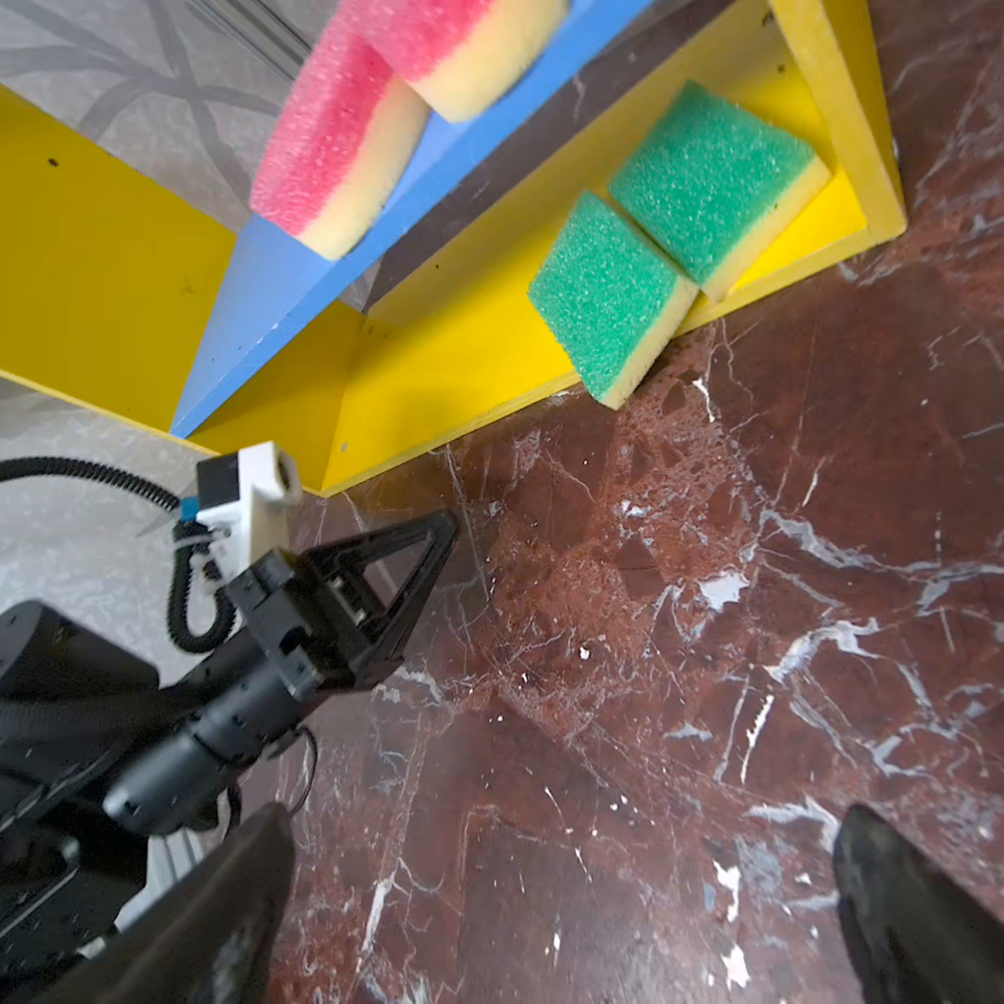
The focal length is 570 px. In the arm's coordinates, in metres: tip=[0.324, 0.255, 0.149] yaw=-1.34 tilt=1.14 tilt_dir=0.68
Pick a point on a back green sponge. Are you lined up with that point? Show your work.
Back green sponge: at (718, 178)
Where the gripper would land if it went straight down: (845, 827)
Offset right in the image ≈ 0.015 m, after correcting for the viewing angle (in raw pixels, the point is left of the landing spot)
Offset up in the image ≈ 0.261 m
Image right, in the arm's axes = (cos(yaw), sin(yaw)) = (cos(-1.34), sin(-1.34)) = (0.229, -0.973)
Image up, in the arm's axes = (-sin(yaw), cos(yaw)) = (0.973, 0.229)
Move = offset right · image right + offset up · image up = 0.015 · (0.229, -0.973) + 0.261 · (0.973, 0.229) = (0.257, 0.045) m
Goal = tip + move = (0.324, 0.255) + (0.257, 0.045) = (0.581, 0.300) m
Length of the move = √(0.257² + 0.045²) = 0.261 m
Lined up (within 0.02 m)? 0.261 ≥ 0.02, so no
